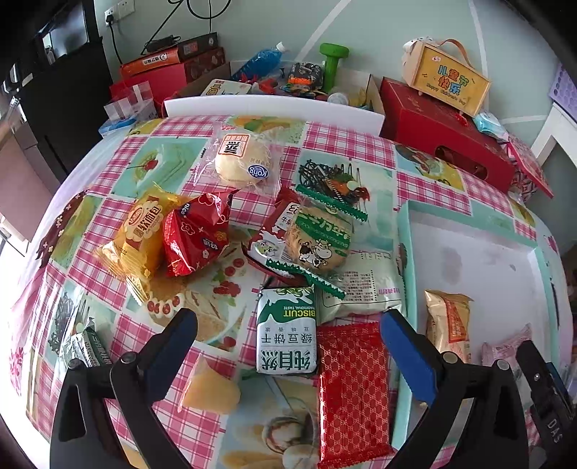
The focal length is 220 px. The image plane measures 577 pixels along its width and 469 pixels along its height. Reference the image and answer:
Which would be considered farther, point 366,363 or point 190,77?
point 190,77

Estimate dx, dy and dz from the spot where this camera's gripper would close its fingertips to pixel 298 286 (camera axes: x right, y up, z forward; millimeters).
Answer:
(8, 6, 36)

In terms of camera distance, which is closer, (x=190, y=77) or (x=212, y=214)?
(x=212, y=214)

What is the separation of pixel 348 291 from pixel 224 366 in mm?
114

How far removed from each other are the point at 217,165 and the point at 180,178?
6.8 cm

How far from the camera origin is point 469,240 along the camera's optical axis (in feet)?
0.692

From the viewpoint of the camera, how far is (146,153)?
26.3 cm

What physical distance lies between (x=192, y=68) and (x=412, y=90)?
545mm

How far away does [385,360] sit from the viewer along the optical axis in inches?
5.78

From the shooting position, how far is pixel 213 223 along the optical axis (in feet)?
0.534

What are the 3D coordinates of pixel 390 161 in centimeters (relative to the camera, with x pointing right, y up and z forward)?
(13.8, 11.7, 25.8)

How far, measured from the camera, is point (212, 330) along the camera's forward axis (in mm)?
164

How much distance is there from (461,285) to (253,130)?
326 millimetres

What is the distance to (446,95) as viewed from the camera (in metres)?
0.333

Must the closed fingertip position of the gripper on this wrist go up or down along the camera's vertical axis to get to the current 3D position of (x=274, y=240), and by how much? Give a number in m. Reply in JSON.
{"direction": "up", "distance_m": 0.041}

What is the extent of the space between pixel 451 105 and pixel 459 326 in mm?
568

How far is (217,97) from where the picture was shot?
1.005ft

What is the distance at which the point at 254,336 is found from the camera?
0.165 m

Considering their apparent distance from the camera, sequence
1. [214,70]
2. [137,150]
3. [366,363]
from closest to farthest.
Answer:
1. [366,363]
2. [137,150]
3. [214,70]

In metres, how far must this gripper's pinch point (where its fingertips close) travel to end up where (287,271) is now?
0.043

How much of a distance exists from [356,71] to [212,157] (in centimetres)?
51.4

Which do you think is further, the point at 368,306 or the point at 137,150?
the point at 137,150

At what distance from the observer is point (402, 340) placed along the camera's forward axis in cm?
8.3

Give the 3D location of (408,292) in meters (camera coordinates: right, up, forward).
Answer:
(0.103, -0.037, 0.166)

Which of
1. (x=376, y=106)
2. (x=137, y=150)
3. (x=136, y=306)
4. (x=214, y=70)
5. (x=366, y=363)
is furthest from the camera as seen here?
(x=214, y=70)

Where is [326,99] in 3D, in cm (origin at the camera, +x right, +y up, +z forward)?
(8.5, 32.2, 39.7)

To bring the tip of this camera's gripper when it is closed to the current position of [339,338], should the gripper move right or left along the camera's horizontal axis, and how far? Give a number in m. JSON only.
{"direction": "right", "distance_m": 0.041}
